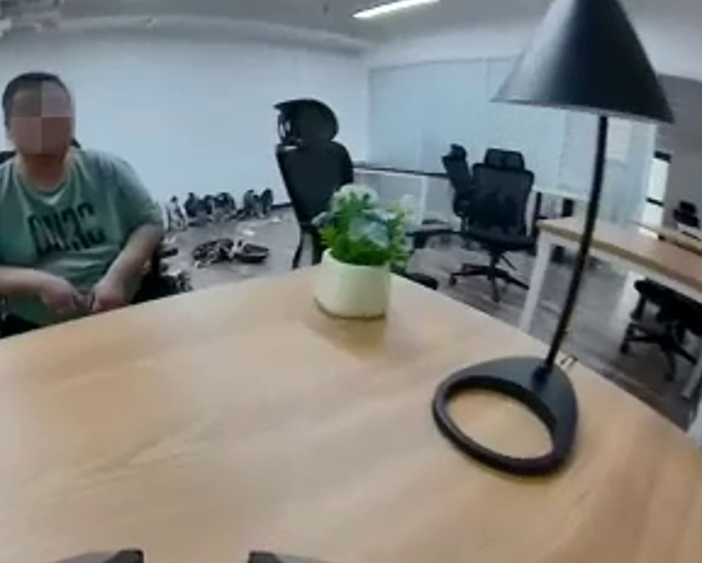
Question: What's the length of the vector from the table @ column 218, row 420 to the surface at column 210, row 179? Use cm. Roughly is fine.
Answer: 542 cm

Question: Along the viewing direction, how far away is the surface at column 530, row 456? Use cm. Roughly is fine.
Answer: 34 cm

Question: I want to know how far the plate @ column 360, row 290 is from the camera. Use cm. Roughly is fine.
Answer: no plate in this image

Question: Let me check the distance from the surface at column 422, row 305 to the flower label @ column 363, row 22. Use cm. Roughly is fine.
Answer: can't see any flower label

